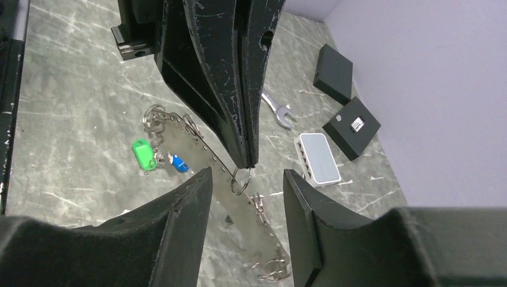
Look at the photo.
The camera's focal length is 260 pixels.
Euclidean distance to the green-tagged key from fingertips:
26 centimeters
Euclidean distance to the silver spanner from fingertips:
40 centimeters
